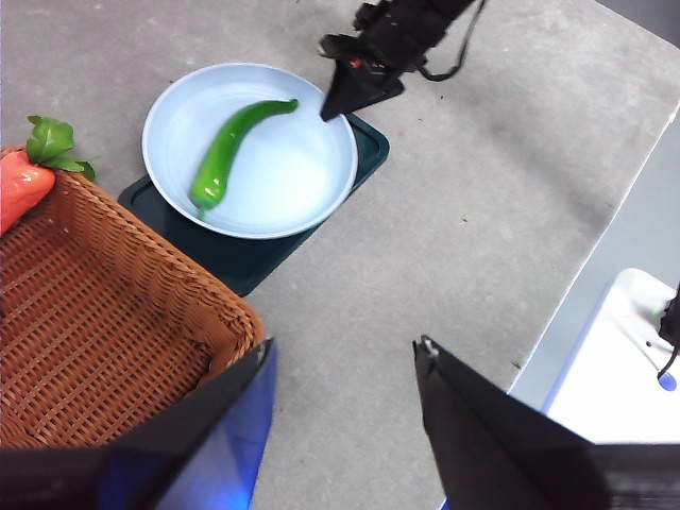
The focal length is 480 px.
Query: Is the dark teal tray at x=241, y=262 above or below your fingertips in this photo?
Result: In the photo, the dark teal tray at x=241, y=262 is above the fingertips.
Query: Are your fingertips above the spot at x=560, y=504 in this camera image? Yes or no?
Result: Yes.
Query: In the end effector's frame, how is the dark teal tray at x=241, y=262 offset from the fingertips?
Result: The gripper should go 102 millimeters to the left, 96 millimeters down and 315 millimeters forward.
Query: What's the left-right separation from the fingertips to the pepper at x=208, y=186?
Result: Around 137 millimeters to the left.
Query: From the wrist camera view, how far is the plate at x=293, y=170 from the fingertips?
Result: 410 millimeters away.
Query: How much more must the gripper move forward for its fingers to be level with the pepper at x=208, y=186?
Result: 353 millimeters forward.
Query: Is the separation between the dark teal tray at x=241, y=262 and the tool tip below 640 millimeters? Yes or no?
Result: yes
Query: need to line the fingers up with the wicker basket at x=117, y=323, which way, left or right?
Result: left
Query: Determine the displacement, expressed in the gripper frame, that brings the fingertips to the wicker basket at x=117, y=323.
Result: In gripper coordinates, the offset from the fingertips to the wicker basket at x=117, y=323 is 194 millimeters to the left, 125 millimeters down and 248 millimeters forward.
